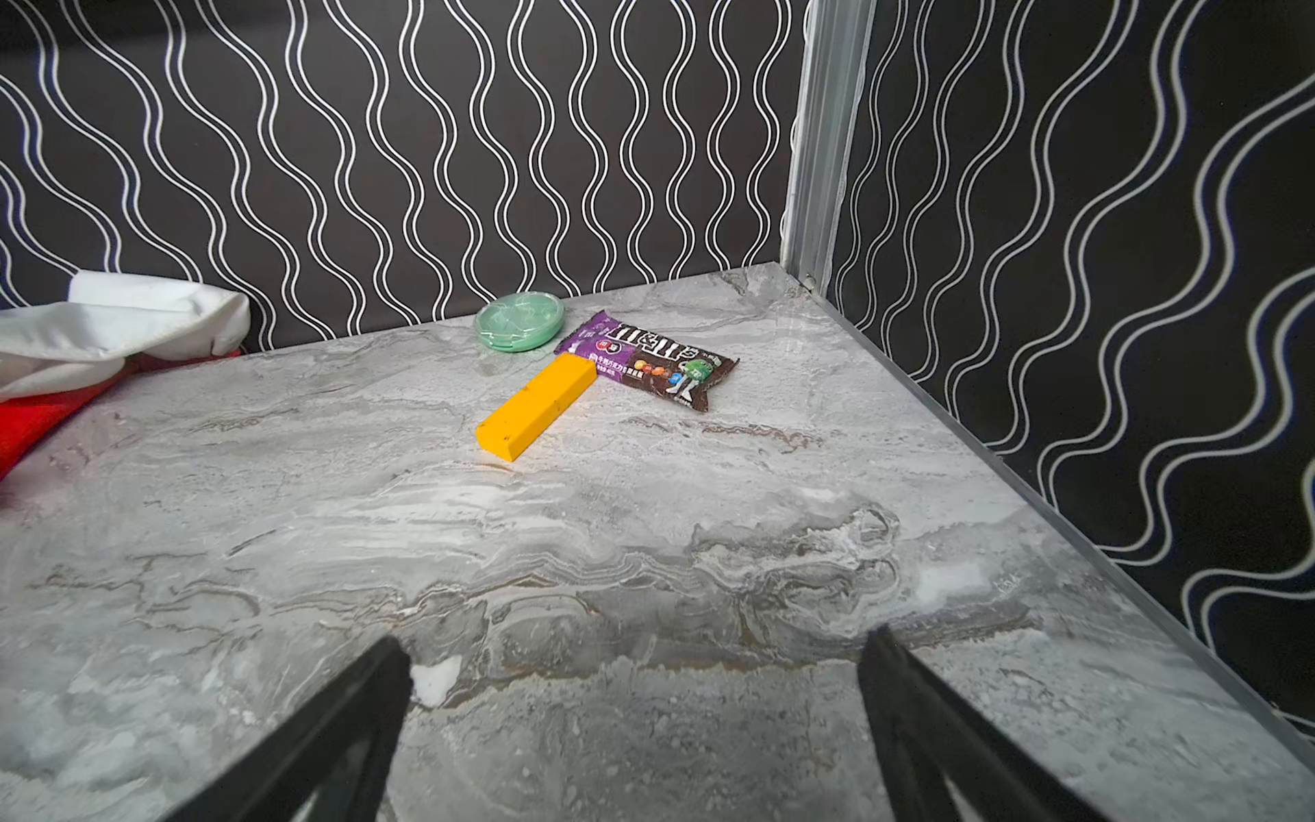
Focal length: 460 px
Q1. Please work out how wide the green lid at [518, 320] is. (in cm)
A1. About 7.2 cm.

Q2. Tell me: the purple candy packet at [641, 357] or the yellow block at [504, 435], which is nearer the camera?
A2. The yellow block.

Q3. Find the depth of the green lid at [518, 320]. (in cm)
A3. Maybe 37.8 cm.

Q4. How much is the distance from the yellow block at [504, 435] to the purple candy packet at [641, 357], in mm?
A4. Best guess: 107 mm.

